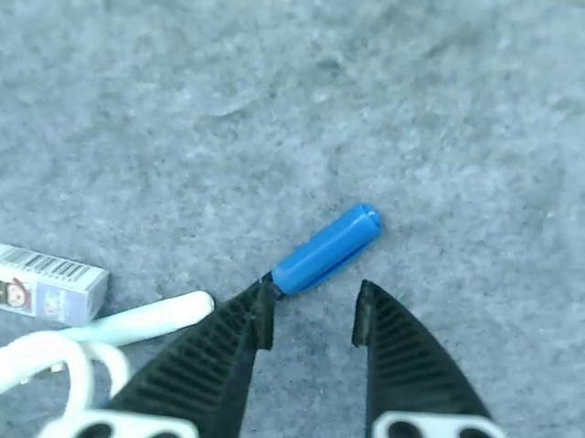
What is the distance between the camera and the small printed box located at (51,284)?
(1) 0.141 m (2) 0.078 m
1

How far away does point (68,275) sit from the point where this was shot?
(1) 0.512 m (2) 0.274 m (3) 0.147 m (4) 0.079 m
3

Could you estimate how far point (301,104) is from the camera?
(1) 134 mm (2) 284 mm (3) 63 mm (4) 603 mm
1

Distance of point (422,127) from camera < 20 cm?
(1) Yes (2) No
1

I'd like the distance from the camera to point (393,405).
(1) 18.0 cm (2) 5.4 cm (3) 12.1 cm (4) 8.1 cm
4

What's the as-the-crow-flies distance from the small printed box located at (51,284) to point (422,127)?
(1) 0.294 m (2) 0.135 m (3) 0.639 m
2

